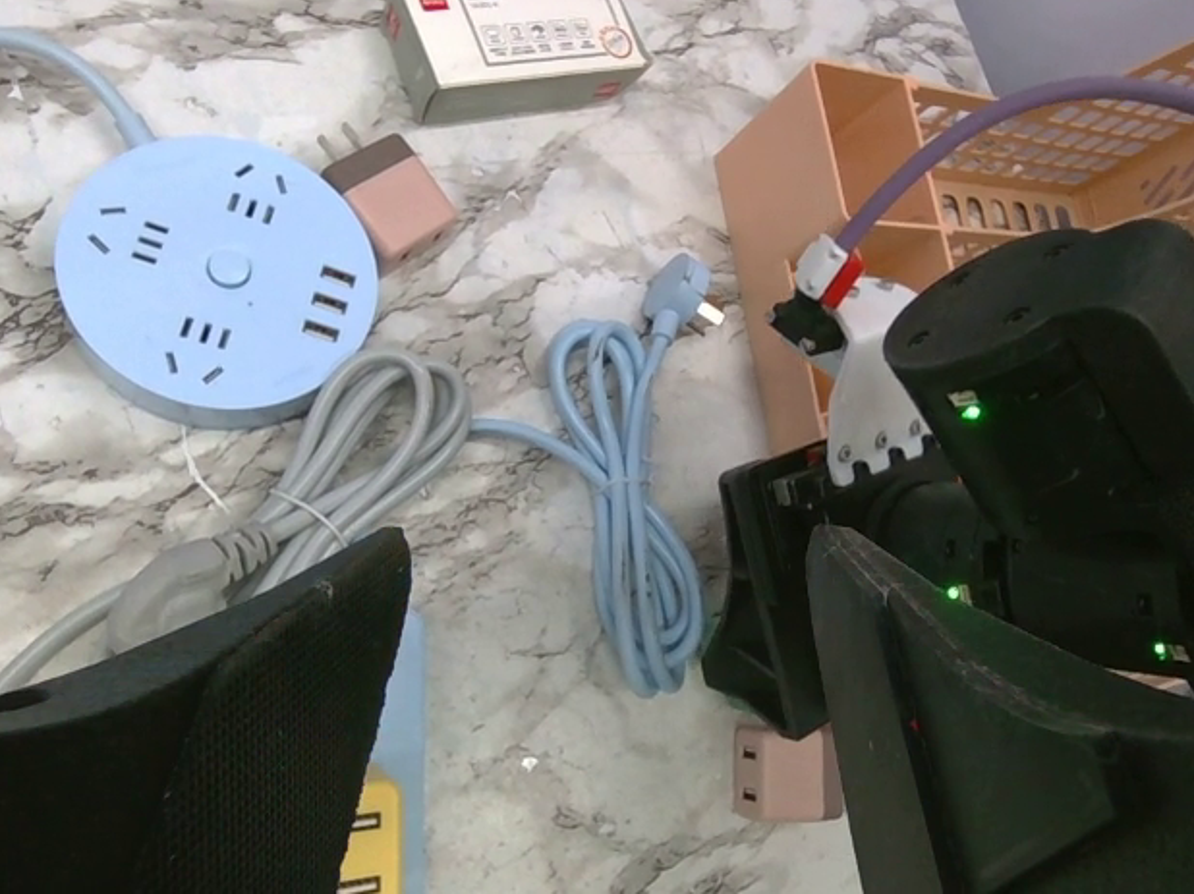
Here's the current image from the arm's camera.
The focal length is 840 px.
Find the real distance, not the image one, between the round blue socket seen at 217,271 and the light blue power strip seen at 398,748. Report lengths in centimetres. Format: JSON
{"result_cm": 18.6}
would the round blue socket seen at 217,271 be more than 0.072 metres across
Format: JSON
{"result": true}
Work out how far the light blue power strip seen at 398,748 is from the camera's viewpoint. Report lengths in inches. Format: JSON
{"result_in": 11.8}
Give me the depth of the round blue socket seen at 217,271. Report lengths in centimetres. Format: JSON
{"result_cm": 30.6}
